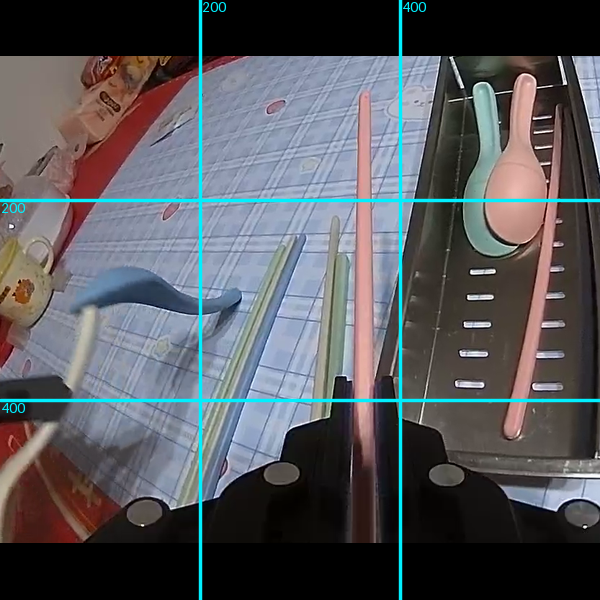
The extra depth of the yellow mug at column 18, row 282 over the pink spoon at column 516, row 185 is 0.27 m.
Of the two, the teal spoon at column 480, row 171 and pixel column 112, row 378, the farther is pixel column 112, row 378.
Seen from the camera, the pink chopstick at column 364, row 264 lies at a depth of 0.15 m.
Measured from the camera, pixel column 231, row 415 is 0.27 m away.
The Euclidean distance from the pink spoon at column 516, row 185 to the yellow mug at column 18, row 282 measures 0.55 m.
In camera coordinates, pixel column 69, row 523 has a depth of 0.30 m.
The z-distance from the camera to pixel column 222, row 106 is 0.55 m.
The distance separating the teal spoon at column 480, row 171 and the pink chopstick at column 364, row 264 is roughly 0.13 m.
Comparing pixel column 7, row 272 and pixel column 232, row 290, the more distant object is pixel column 7, row 272.
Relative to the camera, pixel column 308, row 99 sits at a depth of 0.43 m.
